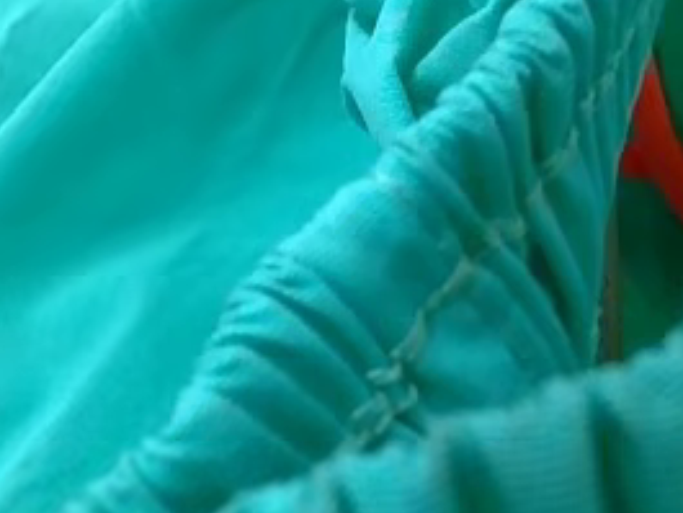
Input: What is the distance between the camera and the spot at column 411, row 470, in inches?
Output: Depth: 2.3 inches.
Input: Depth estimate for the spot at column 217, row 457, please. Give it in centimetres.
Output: It's 7.4 centimetres away.
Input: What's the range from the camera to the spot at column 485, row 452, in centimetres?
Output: It's about 5.6 centimetres away.
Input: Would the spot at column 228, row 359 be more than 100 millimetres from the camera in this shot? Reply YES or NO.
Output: NO.
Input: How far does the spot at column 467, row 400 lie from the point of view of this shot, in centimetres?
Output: Estimated at 7.6 centimetres.
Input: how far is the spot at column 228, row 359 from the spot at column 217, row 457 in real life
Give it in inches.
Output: Just about 0.3 inches.
